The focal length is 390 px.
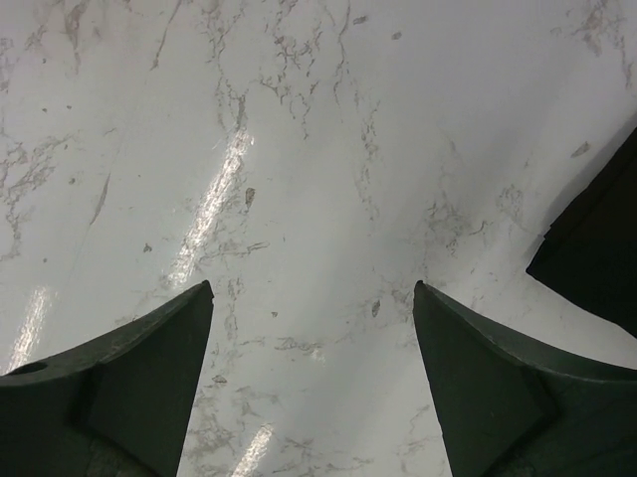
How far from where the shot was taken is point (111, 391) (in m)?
0.077

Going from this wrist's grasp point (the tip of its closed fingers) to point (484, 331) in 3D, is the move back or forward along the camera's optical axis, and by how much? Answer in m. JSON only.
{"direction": "back", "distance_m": 0.053}

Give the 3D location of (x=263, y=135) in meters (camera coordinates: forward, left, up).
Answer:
(0.286, 0.040, 0.076)

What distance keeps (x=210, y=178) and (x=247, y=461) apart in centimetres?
25.3

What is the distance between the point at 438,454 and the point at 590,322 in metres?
0.156

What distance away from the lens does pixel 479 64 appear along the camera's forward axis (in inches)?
9.94

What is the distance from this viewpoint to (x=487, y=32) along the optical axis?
248 millimetres

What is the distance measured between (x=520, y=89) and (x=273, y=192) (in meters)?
0.182

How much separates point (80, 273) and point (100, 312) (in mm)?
38

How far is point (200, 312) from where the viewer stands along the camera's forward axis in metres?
0.135

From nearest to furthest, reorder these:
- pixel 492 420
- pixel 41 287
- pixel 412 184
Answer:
pixel 492 420, pixel 412 184, pixel 41 287

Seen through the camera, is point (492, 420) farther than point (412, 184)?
No

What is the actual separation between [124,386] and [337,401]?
266 millimetres

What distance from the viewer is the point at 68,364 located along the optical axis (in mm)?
76

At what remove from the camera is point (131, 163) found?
1.014ft

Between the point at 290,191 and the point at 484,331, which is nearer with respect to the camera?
the point at 484,331

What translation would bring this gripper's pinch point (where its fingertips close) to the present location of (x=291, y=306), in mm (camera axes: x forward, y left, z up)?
(161, 19, -33)

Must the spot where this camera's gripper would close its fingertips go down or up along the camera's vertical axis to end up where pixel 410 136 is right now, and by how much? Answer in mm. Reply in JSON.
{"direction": "up", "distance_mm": 92}

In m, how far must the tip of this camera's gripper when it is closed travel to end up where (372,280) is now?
0.152

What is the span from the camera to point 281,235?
11.78 inches

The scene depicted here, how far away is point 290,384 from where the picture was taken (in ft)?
1.064

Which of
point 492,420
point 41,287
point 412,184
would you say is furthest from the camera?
point 41,287

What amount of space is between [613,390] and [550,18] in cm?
27.1

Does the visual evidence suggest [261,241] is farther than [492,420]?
Yes

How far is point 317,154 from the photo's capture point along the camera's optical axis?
282mm

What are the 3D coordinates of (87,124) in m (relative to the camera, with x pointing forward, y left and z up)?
(0.309, 0.184, 0.092)

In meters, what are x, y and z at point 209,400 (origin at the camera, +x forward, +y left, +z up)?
(0.342, 0.095, -0.143)
